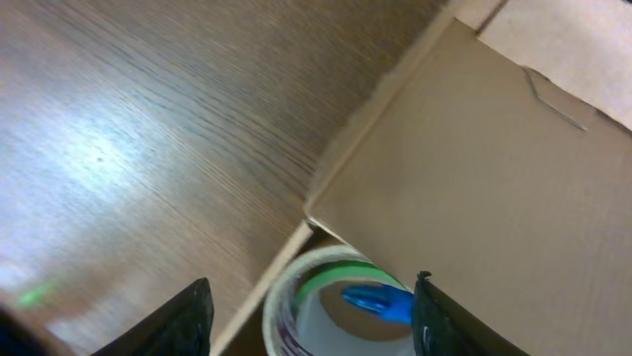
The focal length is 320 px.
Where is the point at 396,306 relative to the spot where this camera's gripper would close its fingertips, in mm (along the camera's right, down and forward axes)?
(28, 8, 11)

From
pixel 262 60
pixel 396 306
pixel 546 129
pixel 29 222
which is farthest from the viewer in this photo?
pixel 29 222

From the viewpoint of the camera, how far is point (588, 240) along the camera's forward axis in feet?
0.43

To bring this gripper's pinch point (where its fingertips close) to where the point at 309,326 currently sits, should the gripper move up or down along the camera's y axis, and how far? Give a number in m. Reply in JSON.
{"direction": "down", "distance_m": 0.060}

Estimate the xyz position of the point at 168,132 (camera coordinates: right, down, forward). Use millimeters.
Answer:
(-108, -33, 238)

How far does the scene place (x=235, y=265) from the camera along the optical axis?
9.76 inches

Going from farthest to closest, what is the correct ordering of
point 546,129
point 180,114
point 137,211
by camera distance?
1. point 137,211
2. point 180,114
3. point 546,129

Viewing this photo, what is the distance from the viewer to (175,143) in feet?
0.78

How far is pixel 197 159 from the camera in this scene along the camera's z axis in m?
0.24

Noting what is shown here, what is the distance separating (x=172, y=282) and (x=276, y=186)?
0.432 feet

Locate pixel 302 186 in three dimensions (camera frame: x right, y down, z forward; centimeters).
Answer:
(-0.7, 0.6, 22.0)

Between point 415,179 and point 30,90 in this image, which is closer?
point 415,179

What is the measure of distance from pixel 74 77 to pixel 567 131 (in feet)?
1.08

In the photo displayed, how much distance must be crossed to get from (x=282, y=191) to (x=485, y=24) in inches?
6.00

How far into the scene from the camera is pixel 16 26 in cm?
25.4

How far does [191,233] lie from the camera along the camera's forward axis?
252 mm

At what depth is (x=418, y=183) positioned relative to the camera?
125 mm

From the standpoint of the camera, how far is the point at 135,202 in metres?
0.26

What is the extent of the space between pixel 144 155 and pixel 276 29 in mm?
140

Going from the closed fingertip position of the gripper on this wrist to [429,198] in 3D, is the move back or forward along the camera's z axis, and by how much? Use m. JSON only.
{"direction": "forward", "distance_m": 0.029}

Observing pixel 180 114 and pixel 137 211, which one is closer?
pixel 180 114

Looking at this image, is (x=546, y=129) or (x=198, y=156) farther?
(x=198, y=156)

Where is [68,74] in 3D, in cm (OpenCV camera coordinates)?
(-19.3, -8.1, 25.1)

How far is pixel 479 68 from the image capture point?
152 mm

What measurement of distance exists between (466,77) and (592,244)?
0.09 meters

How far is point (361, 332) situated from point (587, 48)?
209 mm

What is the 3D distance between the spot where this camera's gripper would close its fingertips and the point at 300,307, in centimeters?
9.6
